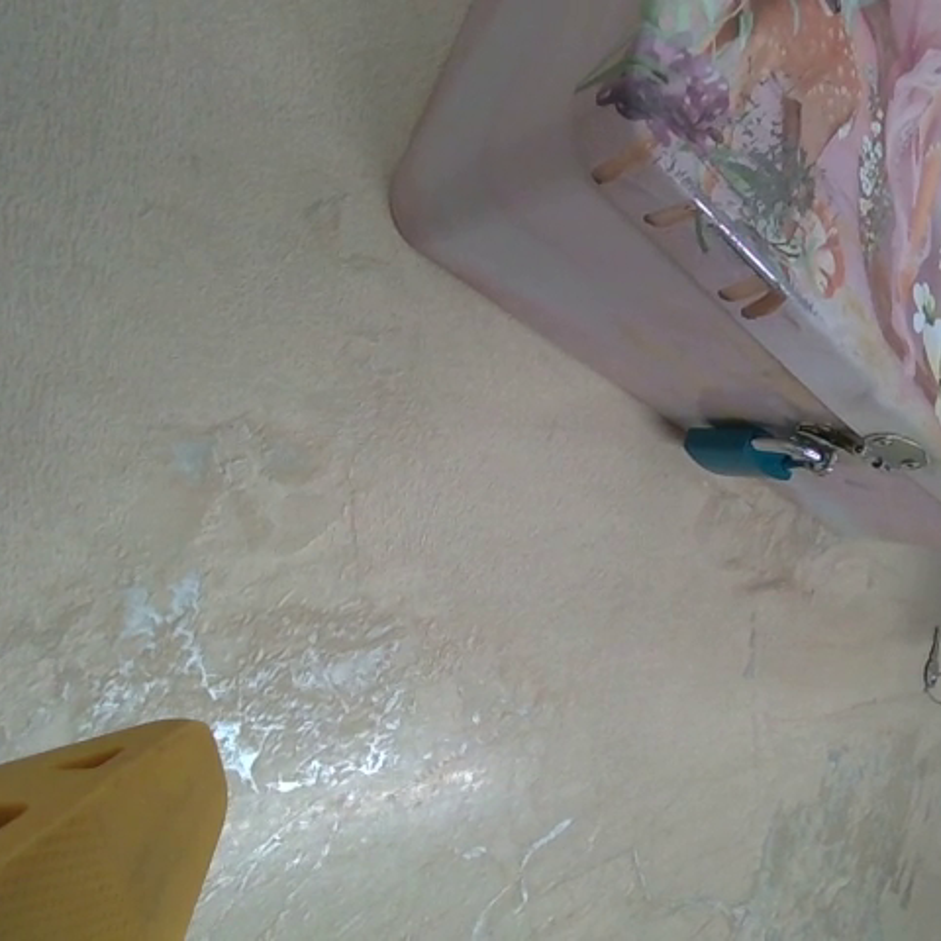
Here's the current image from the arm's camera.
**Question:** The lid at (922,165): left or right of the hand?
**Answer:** Right.

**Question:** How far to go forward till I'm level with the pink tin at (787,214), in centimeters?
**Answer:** Around 8.3cm.

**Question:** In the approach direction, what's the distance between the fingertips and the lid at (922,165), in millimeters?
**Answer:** Around 127mm.

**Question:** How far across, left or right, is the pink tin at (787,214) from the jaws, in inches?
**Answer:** 1.5in right.

